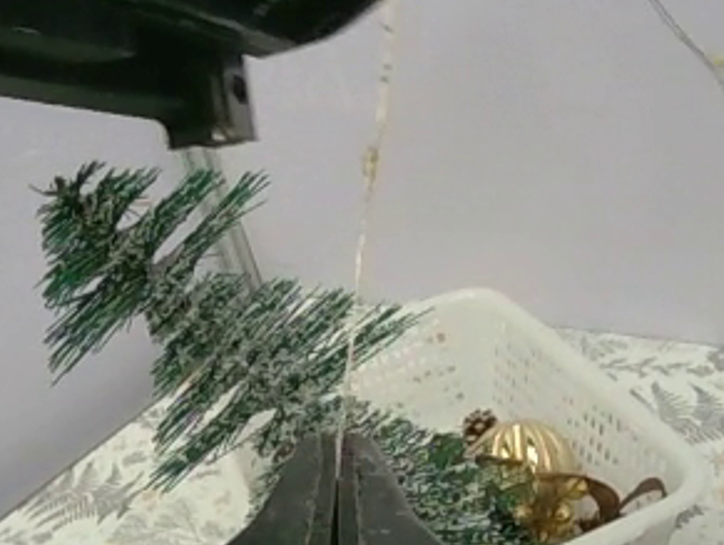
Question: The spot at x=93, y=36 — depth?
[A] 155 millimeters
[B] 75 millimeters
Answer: [A]

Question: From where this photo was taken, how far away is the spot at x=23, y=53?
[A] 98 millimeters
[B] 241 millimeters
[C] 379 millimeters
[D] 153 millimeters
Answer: [D]

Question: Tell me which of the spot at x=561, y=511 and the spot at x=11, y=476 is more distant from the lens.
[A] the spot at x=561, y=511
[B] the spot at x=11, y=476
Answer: [B]

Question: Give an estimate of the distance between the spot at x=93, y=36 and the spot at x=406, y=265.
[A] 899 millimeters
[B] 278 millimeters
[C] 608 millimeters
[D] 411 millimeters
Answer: [A]

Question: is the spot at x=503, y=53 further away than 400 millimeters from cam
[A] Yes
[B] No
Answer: [A]

